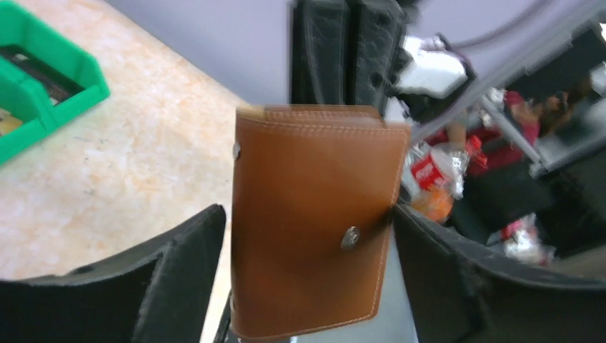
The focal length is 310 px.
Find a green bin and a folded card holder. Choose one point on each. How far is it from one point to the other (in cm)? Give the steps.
Green bin: at (43, 93), depth ≈ 43.3 cm
Folded card holder: at (314, 214), depth ≈ 12.4 cm
Offset in the image plane ≈ 39.9 cm
Depth offset = 43.3 - 12.4 = 30.9 cm
Distance = √(offset in the image plane² + depth offset²) = √(39.9² + 30.9²) = 50.5 cm
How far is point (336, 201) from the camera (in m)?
0.124
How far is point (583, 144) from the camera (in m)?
3.972
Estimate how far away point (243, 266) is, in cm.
13.1
